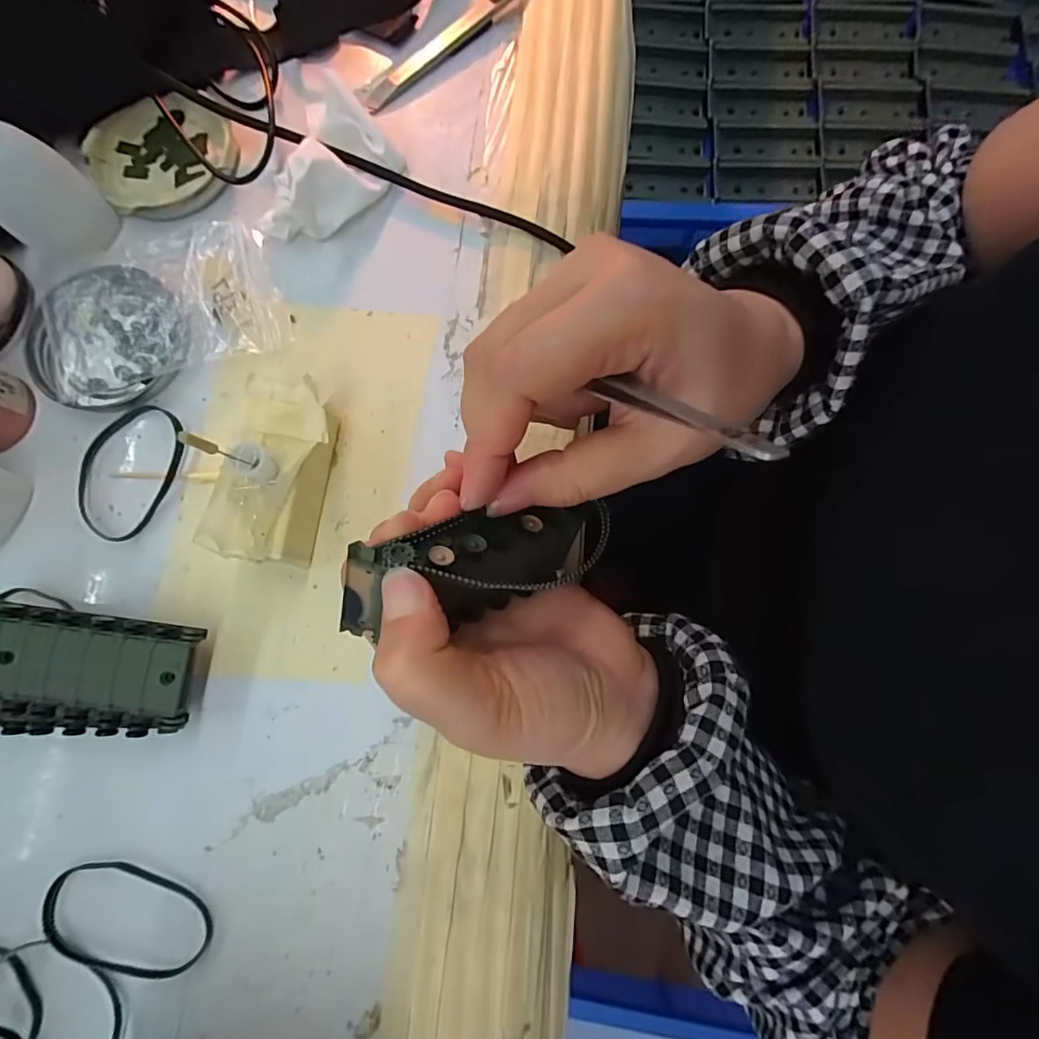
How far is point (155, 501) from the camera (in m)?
0.259
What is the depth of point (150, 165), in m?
0.282
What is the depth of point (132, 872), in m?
0.221
